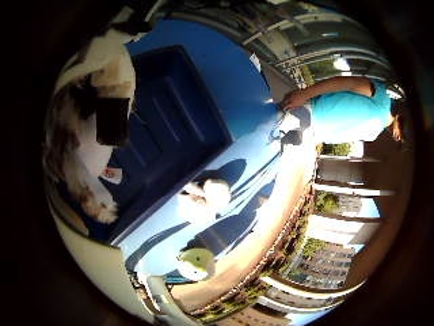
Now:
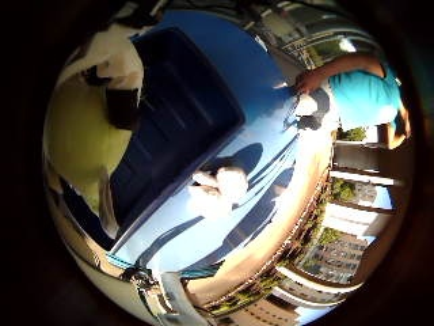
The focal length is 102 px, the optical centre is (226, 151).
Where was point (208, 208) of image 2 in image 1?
[194, 215]
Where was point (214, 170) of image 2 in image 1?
[202, 181]
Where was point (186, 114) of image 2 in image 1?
[180, 129]
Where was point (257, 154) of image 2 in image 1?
[241, 167]
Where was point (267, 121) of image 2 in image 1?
[253, 137]
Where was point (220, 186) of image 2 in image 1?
[206, 196]
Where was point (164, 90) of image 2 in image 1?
[163, 103]
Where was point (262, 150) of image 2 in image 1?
[246, 164]
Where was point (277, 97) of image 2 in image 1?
[264, 116]
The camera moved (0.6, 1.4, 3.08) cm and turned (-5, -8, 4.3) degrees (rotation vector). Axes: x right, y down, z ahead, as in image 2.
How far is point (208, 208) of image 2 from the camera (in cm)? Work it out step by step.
In image 1: (194, 215)
Lens distortion: too large to triangulate
Depth ≈ 18.7 cm
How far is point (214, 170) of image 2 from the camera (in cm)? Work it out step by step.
In image 1: (202, 181)
Lens distortion: small
With the camera's turn undone = (202, 181) rotated by (5, 8, -4.3) degrees = (219, 172)
Disparity in x = 219 - 214 = 5 px, too small to triangulate
Depth ≈ 26.4 cm
